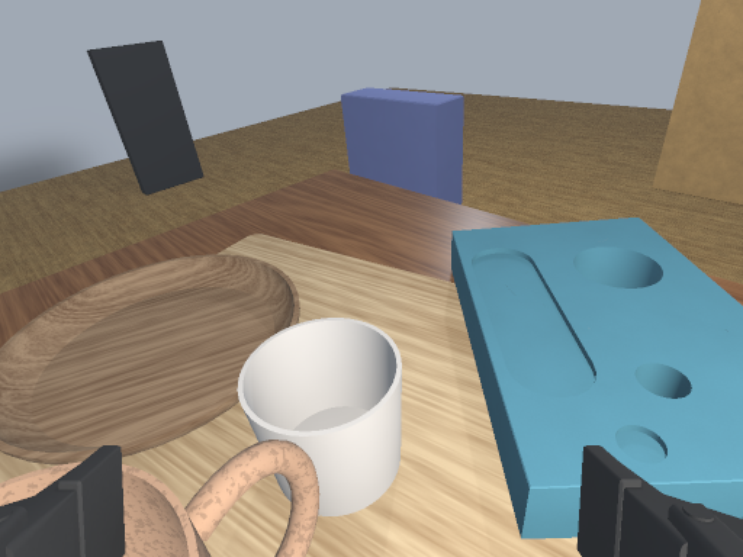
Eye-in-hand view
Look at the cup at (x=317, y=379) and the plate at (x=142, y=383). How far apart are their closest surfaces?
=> 24 millimeters.
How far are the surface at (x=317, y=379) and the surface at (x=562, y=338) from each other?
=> 132 millimeters.
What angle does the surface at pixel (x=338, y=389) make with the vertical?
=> 4 degrees.
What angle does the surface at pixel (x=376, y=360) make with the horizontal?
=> 86 degrees.
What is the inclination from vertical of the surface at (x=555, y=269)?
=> 90 degrees.
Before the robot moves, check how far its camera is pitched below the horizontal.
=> 32 degrees.
